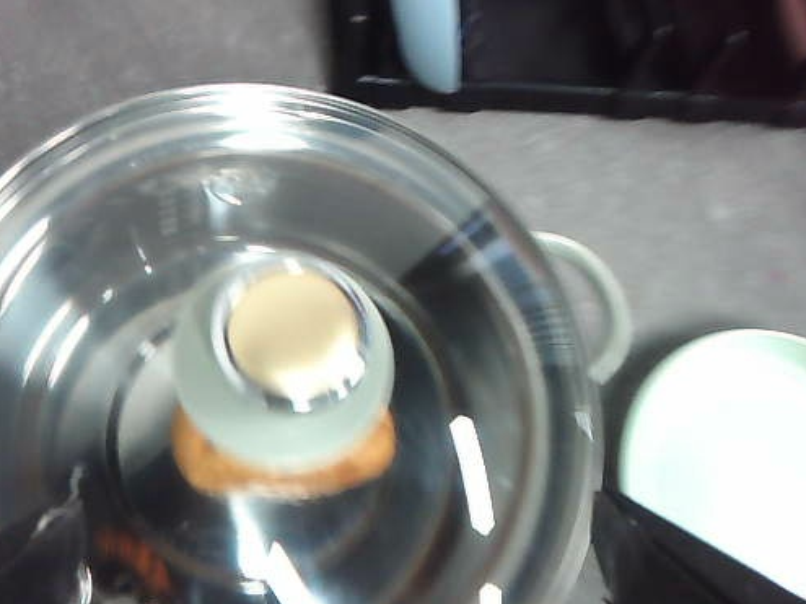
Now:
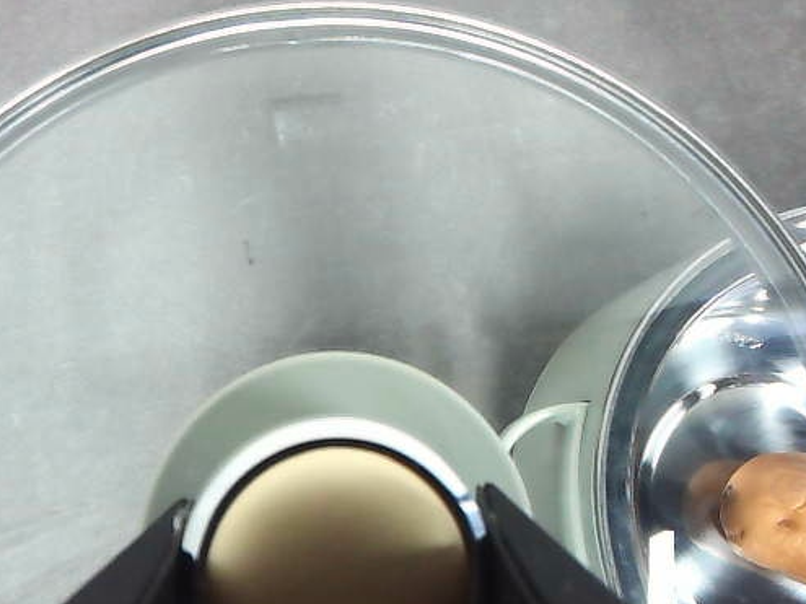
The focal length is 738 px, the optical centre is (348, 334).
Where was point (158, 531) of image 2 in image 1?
on the gripper
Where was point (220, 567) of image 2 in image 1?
moved
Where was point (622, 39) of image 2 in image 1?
[27, 22]
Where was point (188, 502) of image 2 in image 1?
on the gripper
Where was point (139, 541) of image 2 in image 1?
on the gripper
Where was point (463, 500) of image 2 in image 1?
moved
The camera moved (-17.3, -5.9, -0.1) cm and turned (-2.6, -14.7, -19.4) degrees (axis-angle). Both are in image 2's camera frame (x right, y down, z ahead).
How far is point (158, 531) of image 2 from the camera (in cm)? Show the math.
Match in image 1: it moves with the camera, so can't triangulate
Depth ≈ 10.8 cm
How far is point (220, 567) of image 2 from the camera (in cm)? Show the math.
Match in image 1: it moved, so can't triangulate
Depth ≈ 10.1 cm
